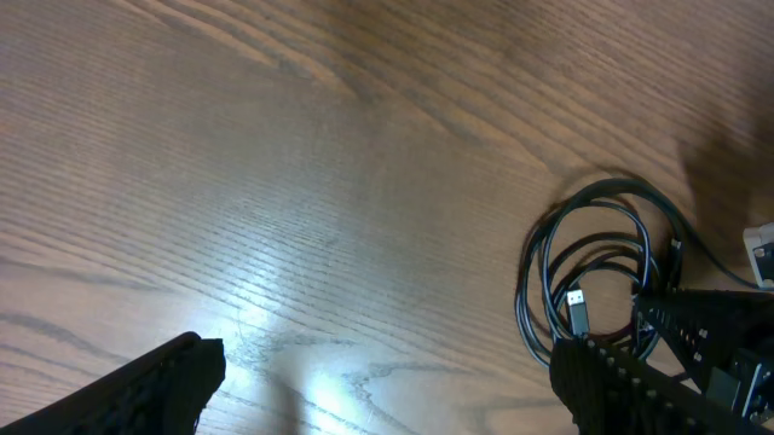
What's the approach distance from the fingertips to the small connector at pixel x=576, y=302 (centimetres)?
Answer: approximately 19.5 cm
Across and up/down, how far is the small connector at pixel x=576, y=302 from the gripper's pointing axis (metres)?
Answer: right 0.158 m; down 0.137 m
